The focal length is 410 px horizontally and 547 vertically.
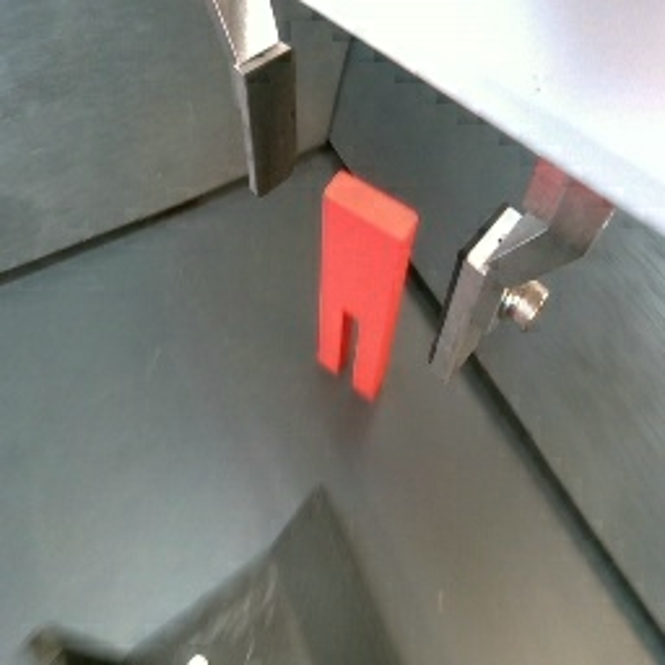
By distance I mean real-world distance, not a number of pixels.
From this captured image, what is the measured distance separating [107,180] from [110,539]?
0.186m

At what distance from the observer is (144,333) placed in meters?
0.263

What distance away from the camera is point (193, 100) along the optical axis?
30.1cm

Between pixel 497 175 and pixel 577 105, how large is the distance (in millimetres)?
208

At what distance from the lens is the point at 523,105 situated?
7.0cm

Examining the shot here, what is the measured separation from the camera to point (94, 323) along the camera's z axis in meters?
0.265

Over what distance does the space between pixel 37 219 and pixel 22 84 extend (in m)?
0.064

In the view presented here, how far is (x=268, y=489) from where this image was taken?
221 mm

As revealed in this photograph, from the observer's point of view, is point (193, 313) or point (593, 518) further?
point (193, 313)

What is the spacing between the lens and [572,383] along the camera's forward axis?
219 mm

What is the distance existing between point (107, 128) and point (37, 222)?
6.8 cm

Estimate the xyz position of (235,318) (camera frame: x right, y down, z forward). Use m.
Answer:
(-0.060, -0.009, 0.271)

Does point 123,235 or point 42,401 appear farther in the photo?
point 123,235

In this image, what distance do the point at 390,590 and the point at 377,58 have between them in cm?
28.4

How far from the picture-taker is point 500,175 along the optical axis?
25.3cm

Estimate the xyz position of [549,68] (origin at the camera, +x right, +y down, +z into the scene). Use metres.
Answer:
(0.036, -0.032, 0.065)

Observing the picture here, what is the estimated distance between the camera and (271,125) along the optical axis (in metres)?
0.129

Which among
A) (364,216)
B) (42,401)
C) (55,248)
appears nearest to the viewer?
(364,216)

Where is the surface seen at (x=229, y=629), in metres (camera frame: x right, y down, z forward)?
(-0.043, 0.101, 0.185)

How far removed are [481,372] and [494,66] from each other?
208 mm

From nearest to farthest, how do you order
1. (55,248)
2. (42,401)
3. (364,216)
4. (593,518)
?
(364,216) < (593,518) < (42,401) < (55,248)

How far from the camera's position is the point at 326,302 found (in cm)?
22.0
